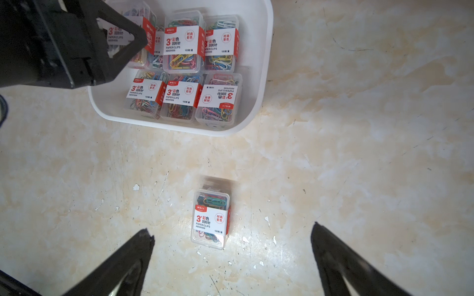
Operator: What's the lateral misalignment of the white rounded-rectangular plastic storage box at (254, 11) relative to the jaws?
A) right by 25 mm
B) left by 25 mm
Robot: A
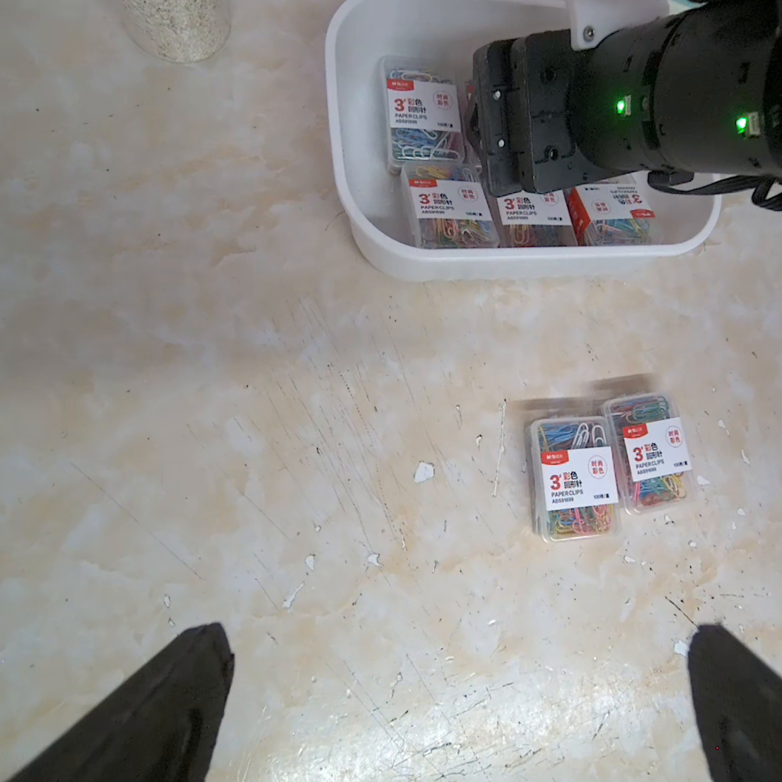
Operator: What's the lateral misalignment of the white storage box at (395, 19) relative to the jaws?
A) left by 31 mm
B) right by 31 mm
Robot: A
